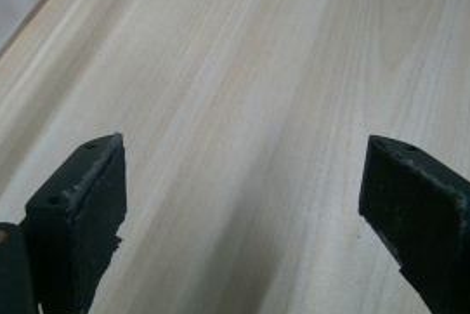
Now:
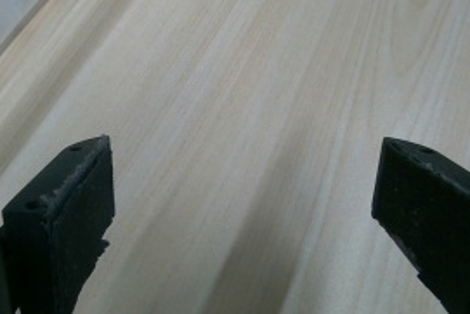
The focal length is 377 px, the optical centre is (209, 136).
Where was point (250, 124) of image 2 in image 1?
[215, 216]
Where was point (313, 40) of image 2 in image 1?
[281, 111]
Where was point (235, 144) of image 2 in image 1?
[198, 243]
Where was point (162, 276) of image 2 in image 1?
out of view
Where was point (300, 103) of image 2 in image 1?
[269, 187]
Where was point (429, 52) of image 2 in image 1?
[404, 118]
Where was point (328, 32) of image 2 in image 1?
[298, 100]
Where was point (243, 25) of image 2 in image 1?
[206, 97]
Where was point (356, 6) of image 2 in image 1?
[327, 67]
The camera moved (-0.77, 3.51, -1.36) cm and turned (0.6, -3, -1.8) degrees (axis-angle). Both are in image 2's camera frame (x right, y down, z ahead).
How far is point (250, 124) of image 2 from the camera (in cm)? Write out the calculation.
In image 1: (215, 216)
Lens distortion: small
Corrected for the turn = (215, 216) rotated by (-0.6, 3, 1.8) degrees = (232, 221)
Parallax in y = 221 - 124 = 97 px
Pixels from centre = 221 - 136 = 85 px
Depth = (focal length * move down - pixels from centre * move ahead) / parallax = (377 * 3.51 - 85 * (-1.36)) / 97 = (1323.27 - (-115.6)) / 97 = 1438.87 / 97 = 14.8 cm
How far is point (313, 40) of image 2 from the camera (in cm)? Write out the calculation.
In image 1: (281, 111)
Lens distortion: small
Corrected for the turn = (281, 111) rotated by (-0.6, 3, 1.8) degrees = (302, 117)
Parallax in y = 117 - 40 = 77 px
Pixels from centre = 117 - 136 = -19 px
Depth = (focal length * move down - pixels from centre * move ahead) / parallax = (377 * 3.51 - (-19) * (-1.36)) / 77 = (1323.27 - 25.84) / 77 = 1297.43 / 77 = 16.8 cm
